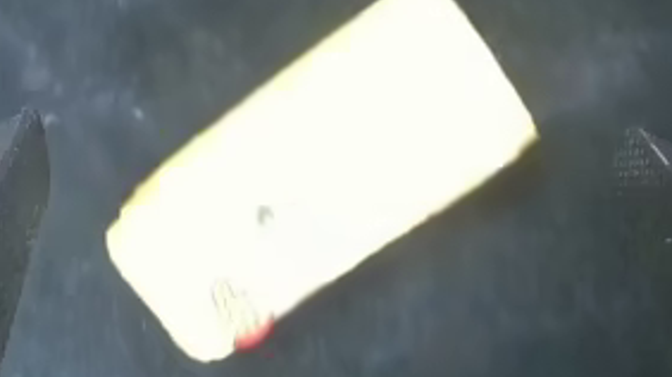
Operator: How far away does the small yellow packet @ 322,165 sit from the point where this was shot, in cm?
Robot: The depth is 11.4 centimeters.
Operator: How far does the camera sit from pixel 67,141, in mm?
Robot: Its depth is about 145 millimeters.
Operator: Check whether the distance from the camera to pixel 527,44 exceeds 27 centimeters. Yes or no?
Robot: no
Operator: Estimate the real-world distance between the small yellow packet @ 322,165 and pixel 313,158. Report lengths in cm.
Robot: I'd say 0.2 centimeters.
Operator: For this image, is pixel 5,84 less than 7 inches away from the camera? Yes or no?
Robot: yes
